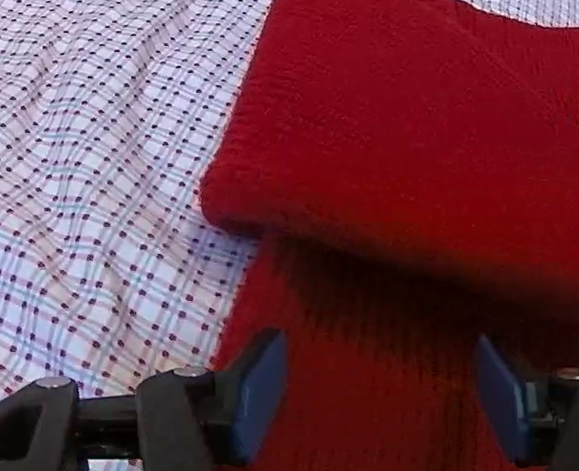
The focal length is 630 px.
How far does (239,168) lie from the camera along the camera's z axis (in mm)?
201

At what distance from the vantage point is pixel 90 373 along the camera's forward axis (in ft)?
0.549

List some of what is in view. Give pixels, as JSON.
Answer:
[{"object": "red knit garment", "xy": [467, 142]}]

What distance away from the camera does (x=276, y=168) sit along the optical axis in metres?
0.204

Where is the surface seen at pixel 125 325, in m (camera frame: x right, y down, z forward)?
(-0.049, 0.026, 0.180)

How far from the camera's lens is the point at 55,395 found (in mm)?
98

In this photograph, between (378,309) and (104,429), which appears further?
(378,309)

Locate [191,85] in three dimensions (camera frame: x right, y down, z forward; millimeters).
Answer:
(-41, -61, 252)

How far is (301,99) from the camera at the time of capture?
0.749ft

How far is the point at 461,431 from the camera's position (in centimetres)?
17.1

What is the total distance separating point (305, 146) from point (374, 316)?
0.208 feet

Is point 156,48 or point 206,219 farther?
point 156,48

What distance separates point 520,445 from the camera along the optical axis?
0.340ft

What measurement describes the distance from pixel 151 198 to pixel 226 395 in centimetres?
11.7

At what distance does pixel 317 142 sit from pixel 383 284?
0.055m

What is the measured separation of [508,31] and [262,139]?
0.681 feet

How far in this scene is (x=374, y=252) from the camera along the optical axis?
188mm

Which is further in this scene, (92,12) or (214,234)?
(92,12)
